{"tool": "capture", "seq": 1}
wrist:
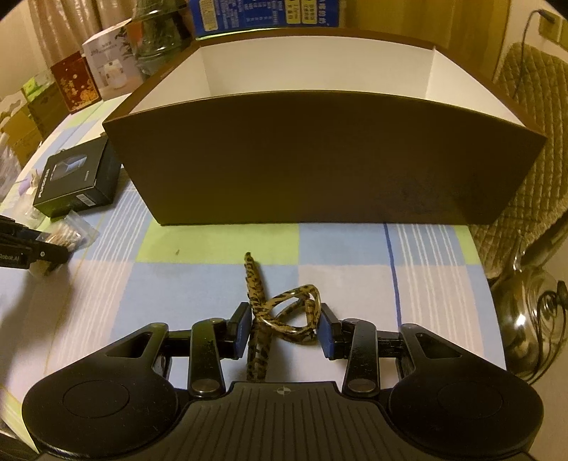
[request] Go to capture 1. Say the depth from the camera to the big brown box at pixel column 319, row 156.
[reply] ~16.7 centimeters.
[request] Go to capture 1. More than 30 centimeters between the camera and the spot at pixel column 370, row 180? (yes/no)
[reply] No.
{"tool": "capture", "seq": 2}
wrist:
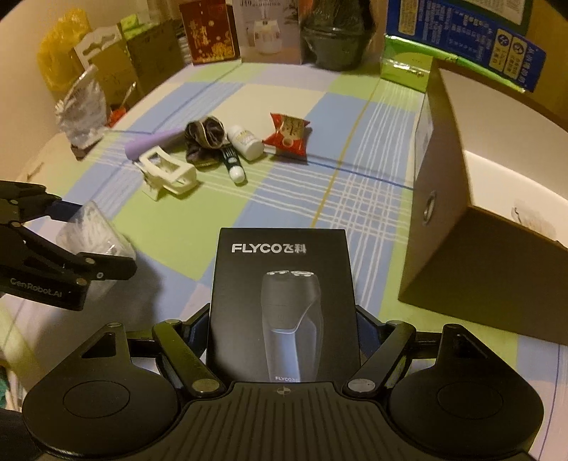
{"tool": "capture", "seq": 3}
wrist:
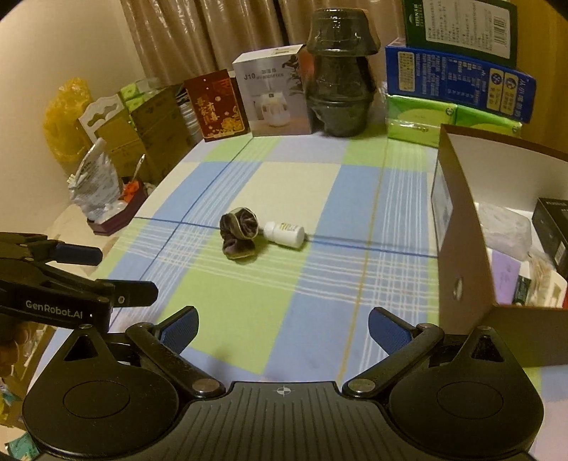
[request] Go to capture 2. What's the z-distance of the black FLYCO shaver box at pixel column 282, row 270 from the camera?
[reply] ~13.2 centimeters.
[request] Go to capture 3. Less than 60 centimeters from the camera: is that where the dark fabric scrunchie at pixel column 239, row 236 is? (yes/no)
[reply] Yes.
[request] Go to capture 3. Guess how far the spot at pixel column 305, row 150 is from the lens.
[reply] ~47.6 centimeters.
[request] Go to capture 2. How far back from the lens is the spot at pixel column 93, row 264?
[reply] ~14.3 centimeters.
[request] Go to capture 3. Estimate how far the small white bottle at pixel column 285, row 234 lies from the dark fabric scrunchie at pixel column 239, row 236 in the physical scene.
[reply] ~5.5 centimeters.
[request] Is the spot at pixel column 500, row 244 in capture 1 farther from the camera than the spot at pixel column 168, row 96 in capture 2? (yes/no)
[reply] Yes.
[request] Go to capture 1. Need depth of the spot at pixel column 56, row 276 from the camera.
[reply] ~21.1 centimeters.
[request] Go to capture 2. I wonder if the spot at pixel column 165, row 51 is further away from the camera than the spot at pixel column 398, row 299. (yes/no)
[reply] Yes.
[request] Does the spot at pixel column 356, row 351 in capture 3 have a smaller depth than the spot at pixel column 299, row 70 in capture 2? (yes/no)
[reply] Yes.
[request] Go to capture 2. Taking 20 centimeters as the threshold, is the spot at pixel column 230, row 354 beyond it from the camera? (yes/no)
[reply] No.
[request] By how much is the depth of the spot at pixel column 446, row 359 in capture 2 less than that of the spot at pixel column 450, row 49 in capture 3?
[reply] 20.8 centimeters.
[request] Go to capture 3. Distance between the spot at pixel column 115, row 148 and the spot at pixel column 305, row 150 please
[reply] ~99.5 centimeters.
